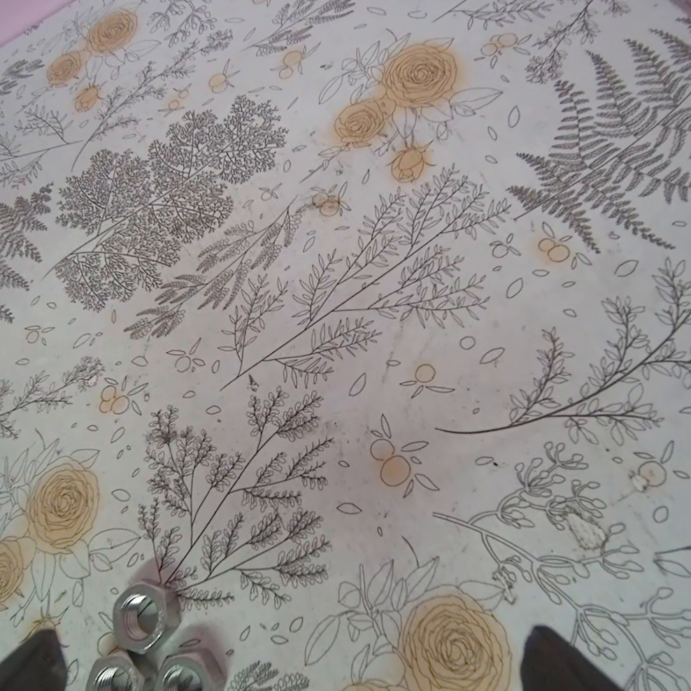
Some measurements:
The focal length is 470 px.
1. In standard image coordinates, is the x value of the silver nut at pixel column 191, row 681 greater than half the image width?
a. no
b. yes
a. no
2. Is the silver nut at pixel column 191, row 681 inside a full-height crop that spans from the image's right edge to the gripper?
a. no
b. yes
a. no
